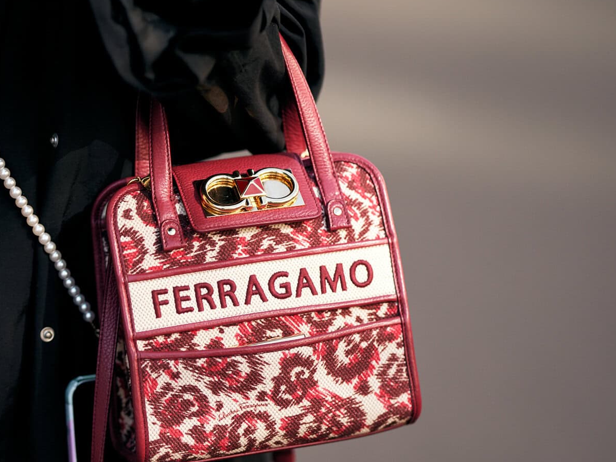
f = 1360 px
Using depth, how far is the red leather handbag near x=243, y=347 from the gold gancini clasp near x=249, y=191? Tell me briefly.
Around 4.0 inches.
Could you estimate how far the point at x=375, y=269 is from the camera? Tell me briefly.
Approximately 35.4 inches.
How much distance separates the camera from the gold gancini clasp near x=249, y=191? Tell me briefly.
The depth is 34.9 inches.
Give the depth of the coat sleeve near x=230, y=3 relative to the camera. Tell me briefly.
32.9 inches, roughly.
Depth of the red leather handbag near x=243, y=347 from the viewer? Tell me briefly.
34.5 inches from the camera.
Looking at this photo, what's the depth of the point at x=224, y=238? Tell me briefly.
Roughly 34.8 inches.
